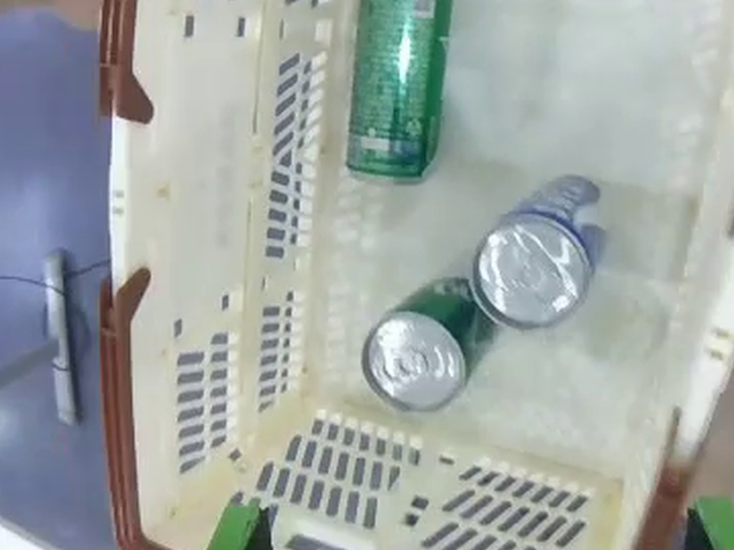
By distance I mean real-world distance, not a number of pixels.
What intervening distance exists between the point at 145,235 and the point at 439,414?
25.0cm

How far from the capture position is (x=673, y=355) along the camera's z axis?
0.353m

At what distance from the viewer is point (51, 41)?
1645mm

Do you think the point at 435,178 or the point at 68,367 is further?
the point at 68,367

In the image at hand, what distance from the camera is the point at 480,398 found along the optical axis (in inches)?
18.60

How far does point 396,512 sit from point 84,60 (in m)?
1.532

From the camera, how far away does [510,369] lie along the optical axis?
459 millimetres

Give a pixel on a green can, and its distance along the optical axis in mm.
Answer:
[396,60], 381 mm

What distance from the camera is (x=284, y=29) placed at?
384 mm

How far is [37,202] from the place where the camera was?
5.872 feet

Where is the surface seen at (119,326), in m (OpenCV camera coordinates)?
(-0.109, 0.022, 0.312)

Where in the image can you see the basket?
(233,174)

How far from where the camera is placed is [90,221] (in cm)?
173.1

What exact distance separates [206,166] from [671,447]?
0.243 metres

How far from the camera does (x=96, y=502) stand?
2029mm

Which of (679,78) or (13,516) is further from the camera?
(13,516)

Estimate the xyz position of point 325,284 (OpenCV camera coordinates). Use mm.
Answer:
(-28, 6, 493)

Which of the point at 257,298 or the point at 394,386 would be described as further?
the point at 257,298

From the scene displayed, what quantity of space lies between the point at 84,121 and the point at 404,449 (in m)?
1.461
